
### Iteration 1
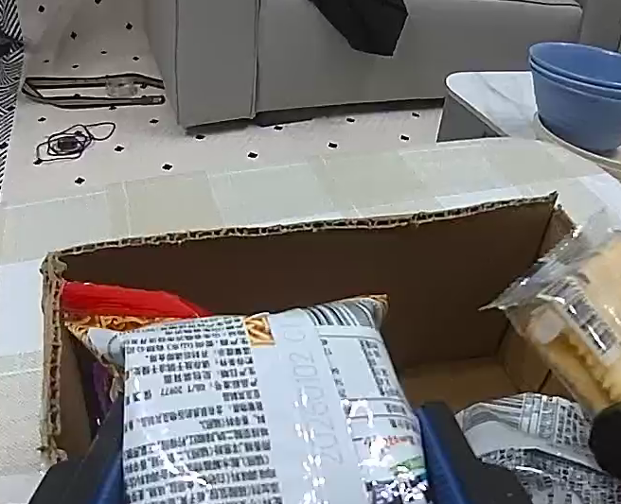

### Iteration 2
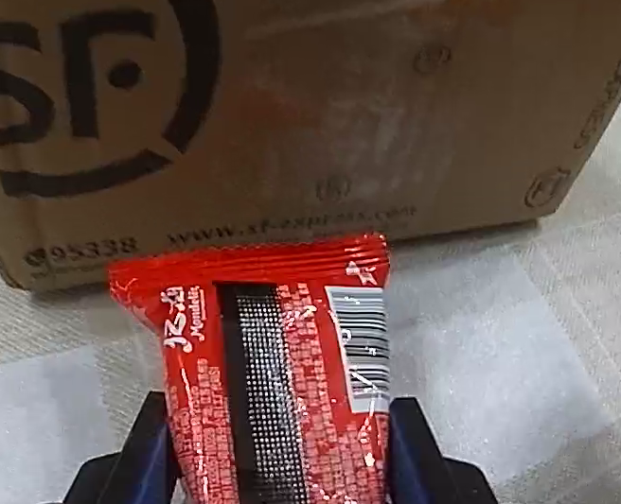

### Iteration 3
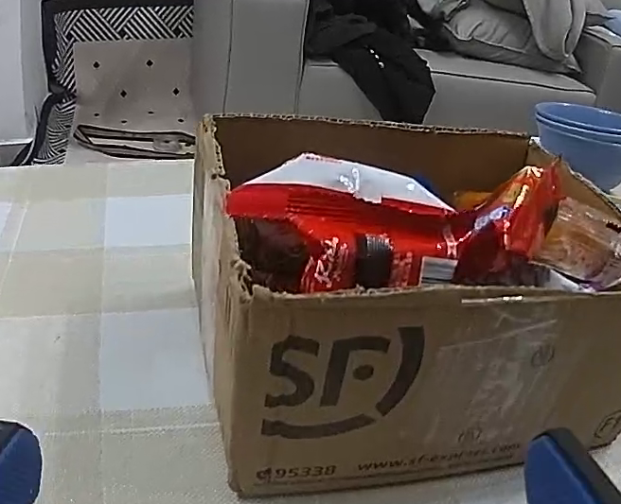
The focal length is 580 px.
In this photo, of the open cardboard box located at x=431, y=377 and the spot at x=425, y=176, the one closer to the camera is the open cardboard box located at x=431, y=377.
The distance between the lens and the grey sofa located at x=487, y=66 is 164.0 cm.
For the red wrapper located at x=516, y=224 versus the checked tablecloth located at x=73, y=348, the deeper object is the checked tablecloth.
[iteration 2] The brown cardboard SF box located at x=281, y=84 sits 12.3 cm from the camera.
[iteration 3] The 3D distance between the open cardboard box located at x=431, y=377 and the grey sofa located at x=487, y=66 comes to 164.1 cm.
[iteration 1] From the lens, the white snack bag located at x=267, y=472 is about 10.0 cm away.
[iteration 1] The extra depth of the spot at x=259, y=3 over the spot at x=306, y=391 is 108.2 cm.
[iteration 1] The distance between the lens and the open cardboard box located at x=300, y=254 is 21.2 cm.
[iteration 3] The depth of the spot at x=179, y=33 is 194.2 cm.
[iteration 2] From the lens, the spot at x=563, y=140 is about 17.2 cm away.
